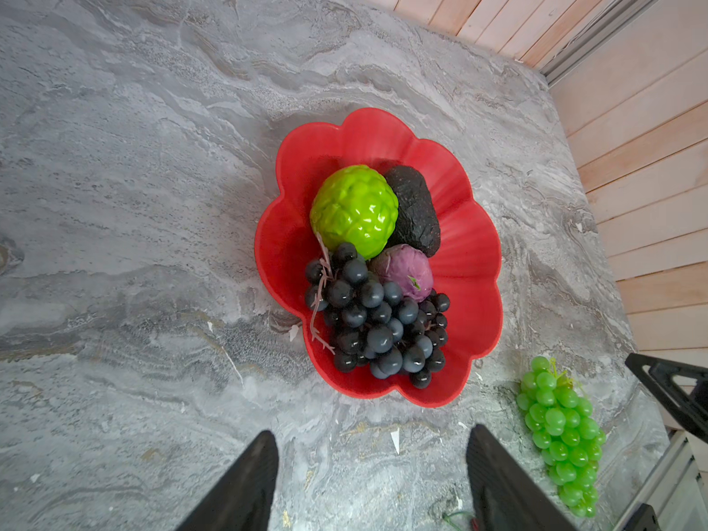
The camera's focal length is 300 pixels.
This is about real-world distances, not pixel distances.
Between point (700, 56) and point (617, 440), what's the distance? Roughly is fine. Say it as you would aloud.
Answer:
Sixty centimetres.
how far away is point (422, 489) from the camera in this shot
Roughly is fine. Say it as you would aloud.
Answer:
Twenty-seven centimetres.
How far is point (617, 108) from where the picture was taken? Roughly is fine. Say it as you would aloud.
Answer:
Fifty-seven centimetres.
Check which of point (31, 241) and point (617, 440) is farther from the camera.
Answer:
Point (617, 440).
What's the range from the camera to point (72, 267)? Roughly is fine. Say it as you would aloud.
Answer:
Twenty centimetres.
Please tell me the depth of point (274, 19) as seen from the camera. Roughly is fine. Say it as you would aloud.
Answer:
Thirty-three centimetres.
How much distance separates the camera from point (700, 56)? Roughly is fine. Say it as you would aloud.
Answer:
Forty-seven centimetres.
